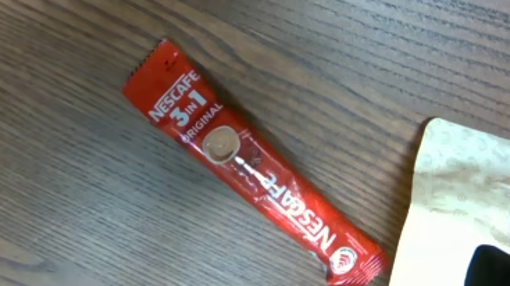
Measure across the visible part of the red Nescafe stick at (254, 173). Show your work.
True span ~ 15.5 cm
Endpoints: (143, 64), (366, 284)
Span in the image = sqrt((366 - 143)**2 + (284 - 64)**2) = 313 px
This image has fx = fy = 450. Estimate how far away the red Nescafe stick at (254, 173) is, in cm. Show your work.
Distance from the camera = focal length * true span / span in the image = 450 * 15.5 / 313 = 22.3 cm
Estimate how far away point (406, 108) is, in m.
0.21
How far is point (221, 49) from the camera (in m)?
0.21
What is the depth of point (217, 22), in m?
0.21
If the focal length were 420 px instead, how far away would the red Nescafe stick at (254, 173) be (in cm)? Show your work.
Distance from the camera = focal length * true span / span in the image = 420 * 15.5 / 313 = 20.8 cm
